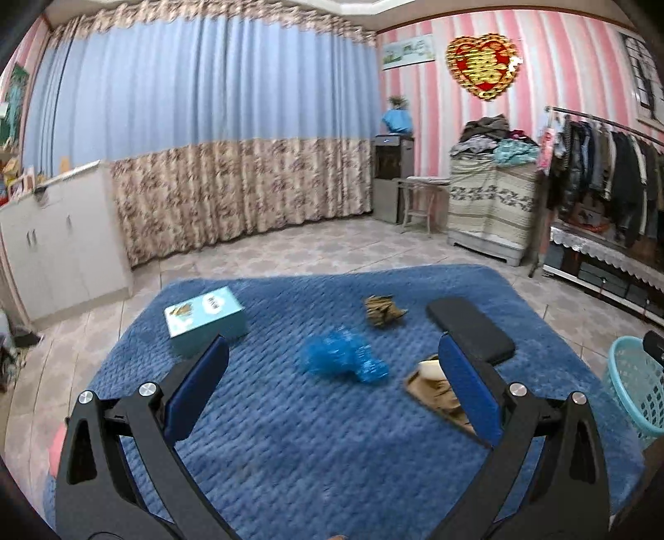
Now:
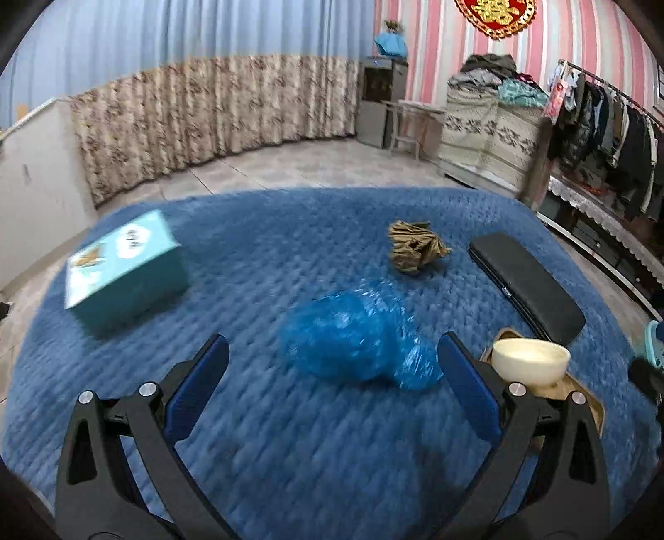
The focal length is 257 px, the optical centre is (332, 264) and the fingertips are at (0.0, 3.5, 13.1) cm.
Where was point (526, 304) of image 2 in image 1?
[462, 340]
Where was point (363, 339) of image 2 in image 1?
[337, 351]
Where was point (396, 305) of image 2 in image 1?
[360, 339]
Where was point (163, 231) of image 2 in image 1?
[232, 300]
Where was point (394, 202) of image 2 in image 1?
[376, 283]
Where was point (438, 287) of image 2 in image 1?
[397, 334]
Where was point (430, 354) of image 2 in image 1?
[377, 363]
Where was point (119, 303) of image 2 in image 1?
[204, 338]
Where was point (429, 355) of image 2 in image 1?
[376, 364]
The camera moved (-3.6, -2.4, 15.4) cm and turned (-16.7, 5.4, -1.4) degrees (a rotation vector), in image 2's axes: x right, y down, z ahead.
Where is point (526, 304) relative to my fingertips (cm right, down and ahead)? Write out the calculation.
Match in image 1: (462, 340)
Lens distortion: too large to triangulate
Estimated depth ≈ 17.8 cm
Right of the camera ≈ 17.3 cm
Down from the camera ≈ 3.5 cm
From the fingertips = (right, down, depth) − fingertips = (17.3, 3.5, 17.8) − (0.0, 3.5, 13.1) = (17.3, 0.0, 4.7) cm
Is that point where the fingertips would close? no
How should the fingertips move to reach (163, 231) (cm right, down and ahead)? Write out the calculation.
Match in image 1: (232, 300)
Lens distortion: too large to triangulate
Estimated depth ≈ 17.2 cm
Right of the camera ≈ -13.5 cm
Down from the camera ≈ -2.6 cm
From the fingertips = (right, down, depth) − fingertips = (-13.5, -2.6, 17.2) − (0.0, 3.5, 13.1) = (-13.5, -6.1, 4.1) cm
Is that point where the fingertips would close? no
